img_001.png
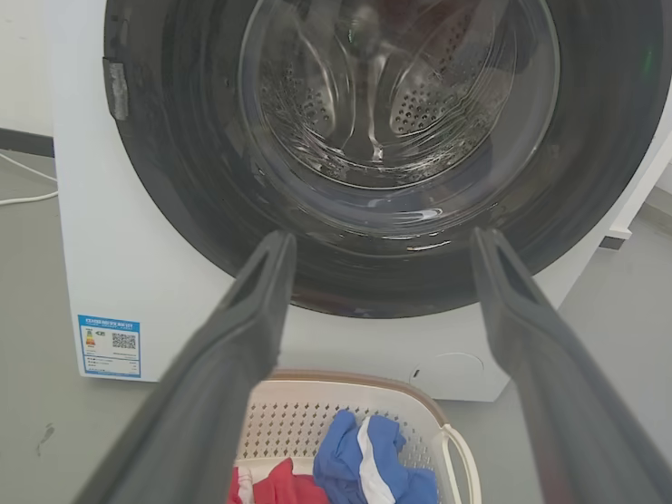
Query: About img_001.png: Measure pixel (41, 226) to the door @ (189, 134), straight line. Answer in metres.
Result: 0.65
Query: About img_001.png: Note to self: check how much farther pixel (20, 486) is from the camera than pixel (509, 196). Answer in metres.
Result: 0.10
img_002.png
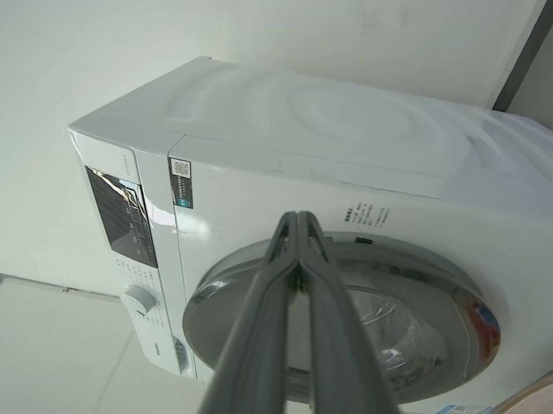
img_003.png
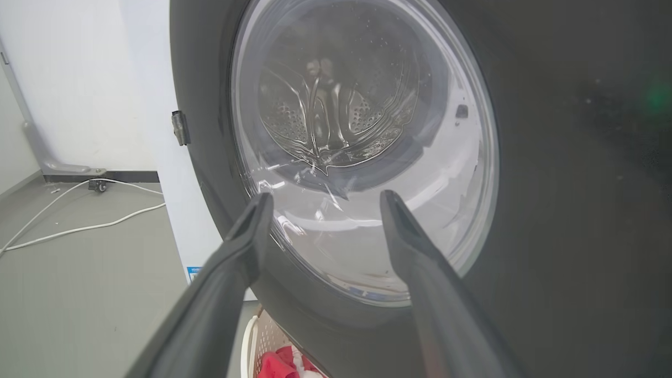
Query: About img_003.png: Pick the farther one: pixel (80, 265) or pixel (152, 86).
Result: pixel (80, 265)
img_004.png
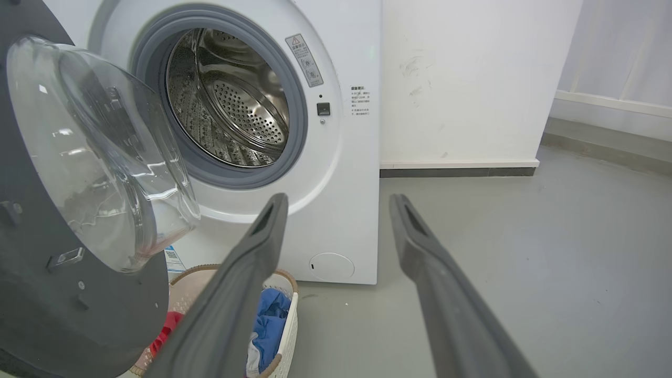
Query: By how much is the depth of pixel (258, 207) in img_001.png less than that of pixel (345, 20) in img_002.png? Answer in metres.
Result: 0.25
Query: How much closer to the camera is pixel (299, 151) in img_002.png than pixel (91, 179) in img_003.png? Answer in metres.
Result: 0.62
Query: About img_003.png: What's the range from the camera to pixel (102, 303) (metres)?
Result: 0.63
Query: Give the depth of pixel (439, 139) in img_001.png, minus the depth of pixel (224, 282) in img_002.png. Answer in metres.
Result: 0.11
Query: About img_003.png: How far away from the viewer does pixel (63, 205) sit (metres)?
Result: 0.91
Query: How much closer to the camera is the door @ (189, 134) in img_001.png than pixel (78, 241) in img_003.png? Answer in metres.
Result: 0.37
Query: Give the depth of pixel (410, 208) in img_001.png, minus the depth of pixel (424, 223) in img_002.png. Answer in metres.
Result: 0.19
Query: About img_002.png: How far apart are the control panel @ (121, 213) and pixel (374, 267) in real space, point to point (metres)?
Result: 0.33
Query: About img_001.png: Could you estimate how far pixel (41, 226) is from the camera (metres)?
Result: 0.91
